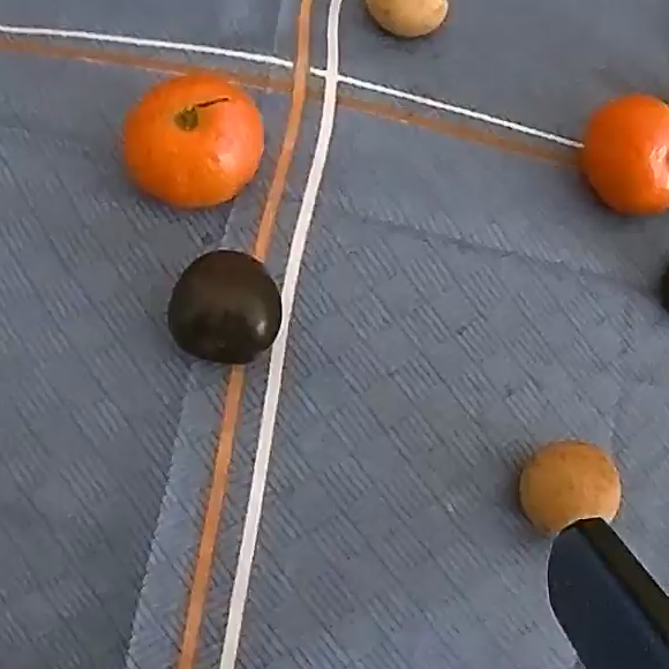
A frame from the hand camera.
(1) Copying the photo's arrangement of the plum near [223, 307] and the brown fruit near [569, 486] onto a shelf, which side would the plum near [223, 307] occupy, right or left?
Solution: left
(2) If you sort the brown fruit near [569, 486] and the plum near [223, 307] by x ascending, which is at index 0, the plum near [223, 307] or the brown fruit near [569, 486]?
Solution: the plum
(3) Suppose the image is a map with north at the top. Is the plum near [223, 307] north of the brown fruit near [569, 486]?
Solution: yes
